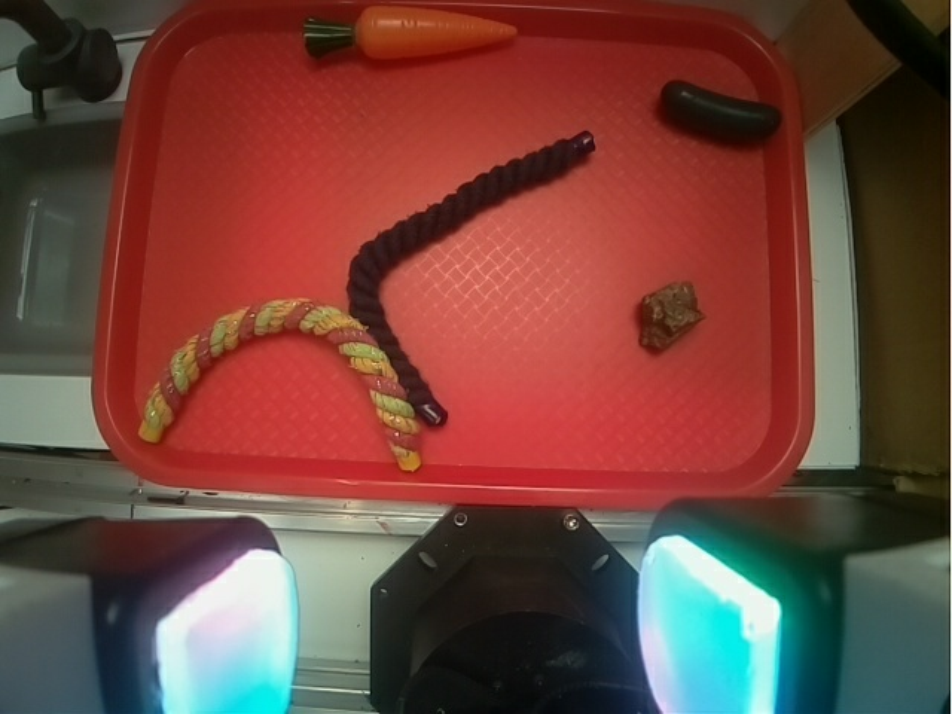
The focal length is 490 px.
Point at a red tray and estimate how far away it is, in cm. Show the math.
Position in the image: (269, 156)
Opposite edges: (106, 254), (806, 254)
Size in pixels = 806 − 106 = 700 px
Actual size ≈ 40.2 cm
Depth = focal length × actual size / size in pixels = 490 × 40.2 / 700 = 28.1 cm
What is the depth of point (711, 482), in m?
0.265
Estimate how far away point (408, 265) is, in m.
0.280
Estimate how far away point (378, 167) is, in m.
0.286
